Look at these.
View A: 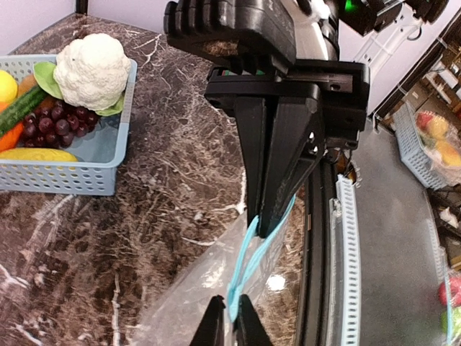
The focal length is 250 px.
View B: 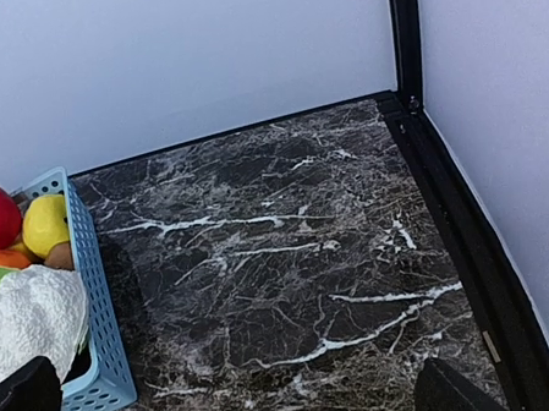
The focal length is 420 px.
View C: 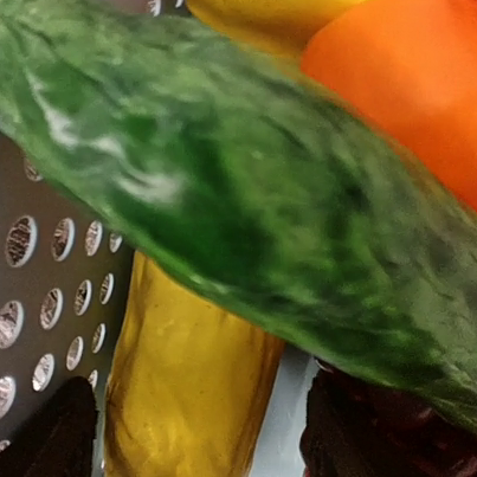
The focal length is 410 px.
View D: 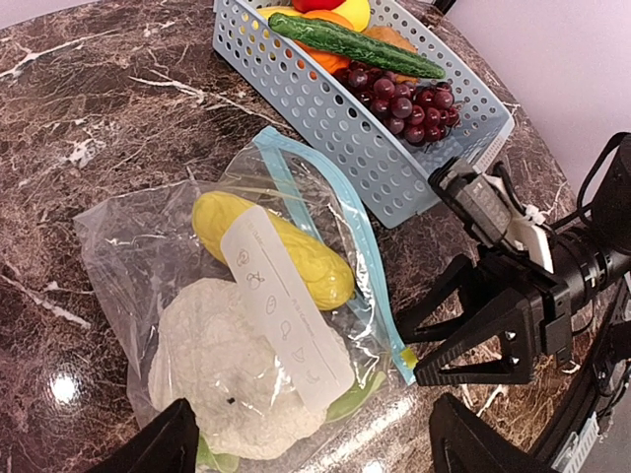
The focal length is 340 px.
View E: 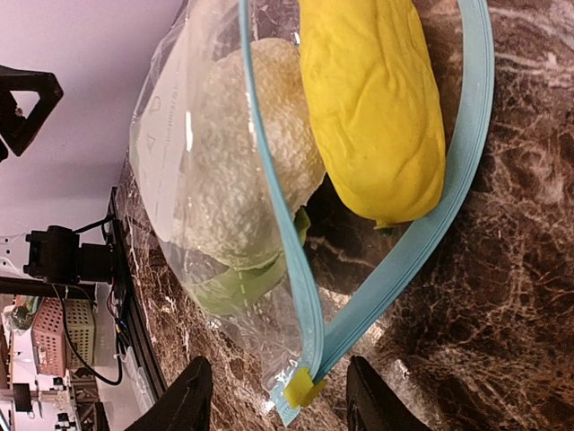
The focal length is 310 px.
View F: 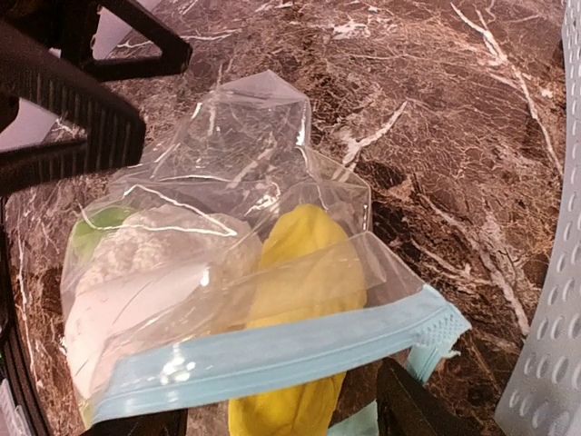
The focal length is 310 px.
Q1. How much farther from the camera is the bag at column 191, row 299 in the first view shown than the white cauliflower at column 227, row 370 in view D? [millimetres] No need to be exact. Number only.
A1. 103

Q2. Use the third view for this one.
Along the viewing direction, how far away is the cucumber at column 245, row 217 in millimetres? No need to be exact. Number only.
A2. 38

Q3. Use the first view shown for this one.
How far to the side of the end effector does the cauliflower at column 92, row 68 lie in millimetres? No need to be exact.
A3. 165 left

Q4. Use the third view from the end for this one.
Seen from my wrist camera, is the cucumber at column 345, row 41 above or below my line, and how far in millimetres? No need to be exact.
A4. 136 up

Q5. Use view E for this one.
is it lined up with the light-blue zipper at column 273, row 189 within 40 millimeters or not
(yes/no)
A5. No.

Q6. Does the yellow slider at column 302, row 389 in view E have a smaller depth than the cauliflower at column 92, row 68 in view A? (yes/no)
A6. Yes.

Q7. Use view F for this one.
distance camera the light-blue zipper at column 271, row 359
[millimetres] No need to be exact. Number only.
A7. 60

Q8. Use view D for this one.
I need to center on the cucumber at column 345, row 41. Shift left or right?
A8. right

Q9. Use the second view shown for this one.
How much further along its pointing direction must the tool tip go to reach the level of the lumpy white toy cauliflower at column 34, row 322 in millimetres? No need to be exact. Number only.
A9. 126

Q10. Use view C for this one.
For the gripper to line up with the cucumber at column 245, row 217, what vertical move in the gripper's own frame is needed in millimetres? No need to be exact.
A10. 69 up

